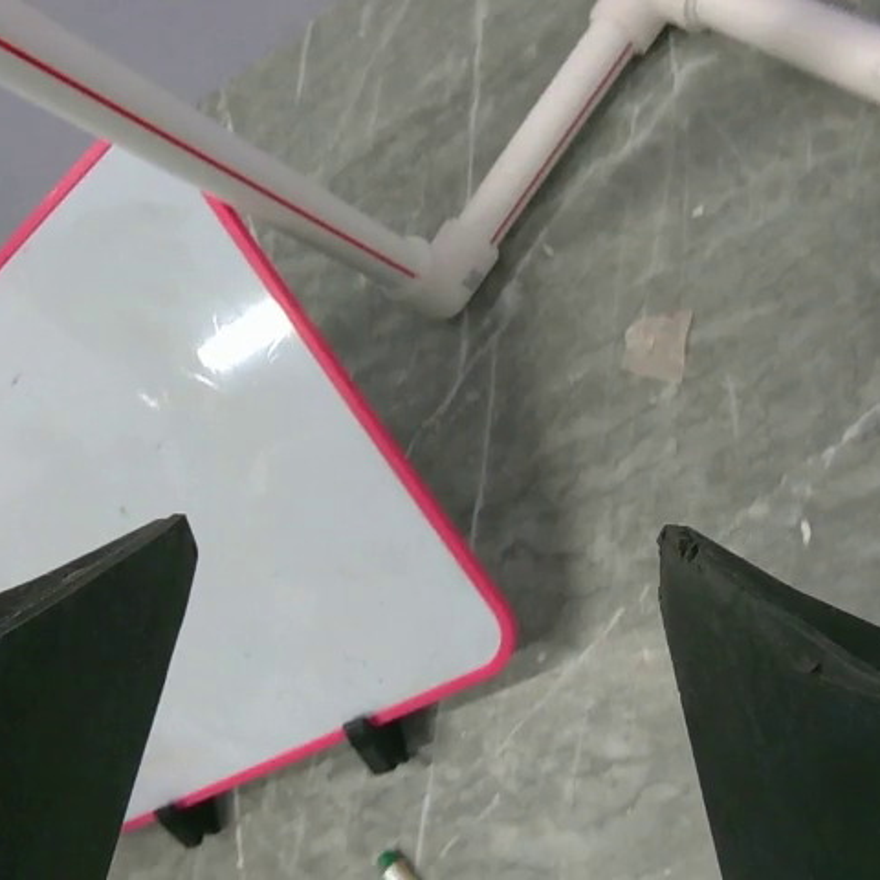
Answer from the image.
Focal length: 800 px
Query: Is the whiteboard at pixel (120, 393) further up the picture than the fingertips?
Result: Yes.
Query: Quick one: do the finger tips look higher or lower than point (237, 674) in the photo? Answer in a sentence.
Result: The finger tips are higher in the photo.
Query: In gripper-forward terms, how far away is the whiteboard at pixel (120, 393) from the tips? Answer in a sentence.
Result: The approach depth from the fingertips to the whiteboard at pixel (120, 393) is about 16.6 centimetres.
